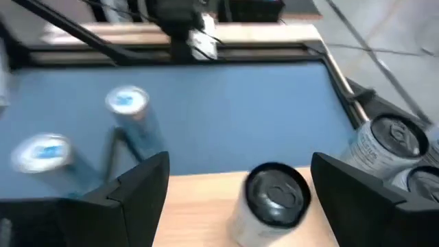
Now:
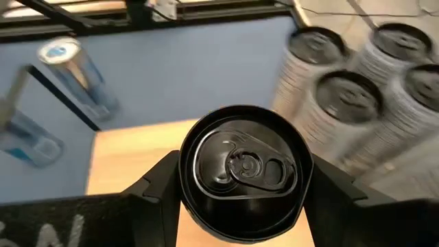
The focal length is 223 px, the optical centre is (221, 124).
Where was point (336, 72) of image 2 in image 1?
[425, 168]
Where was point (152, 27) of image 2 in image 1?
[192, 63]
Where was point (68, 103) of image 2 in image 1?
[136, 156]
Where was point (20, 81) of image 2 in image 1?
[114, 147]
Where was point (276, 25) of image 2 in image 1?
[312, 72]
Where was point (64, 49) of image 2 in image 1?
[131, 99]
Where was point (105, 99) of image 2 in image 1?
[155, 142]
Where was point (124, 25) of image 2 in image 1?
[166, 61]
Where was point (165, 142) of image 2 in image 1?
[219, 194]
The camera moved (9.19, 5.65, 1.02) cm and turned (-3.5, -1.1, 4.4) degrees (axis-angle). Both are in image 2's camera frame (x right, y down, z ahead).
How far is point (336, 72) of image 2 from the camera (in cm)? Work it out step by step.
In image 1: (425, 168)
Lens distortion: small
Corrected for the turn = (425, 168) rotated by (3.5, 1.1, -4.4) degrees = (434, 139)
Disparity in x = 434 - 336 = 98 px
Pixels from centre = 434 - 221 = 213 px
Depth = (focal length * move right - pixels from centre * move ahead) / disparity = (223 * 9.19 - 213 * 1.02) / 98 = (2049.37 - 217.26) / 98 = 1832.11 / 98 = 18.7 cm
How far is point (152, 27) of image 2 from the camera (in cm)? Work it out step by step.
In image 1: (192, 63)
Lens distortion: small
Corrected for the turn = (192, 63) rotated by (3.5, 1.1, -4.4) degrees = (191, 51)
Disparity in x = 191 - 152 = 39 px
Pixels from centre = 191 - 221 = -30 px
Depth = (focal length * move right - pixels from centre * move ahead) / disparity = (223 * 9.19 - (-30) * 1.02) / 39 = (2049.37 - (-30.6)) / 39 = 2079.97 / 39 = 53.3 cm
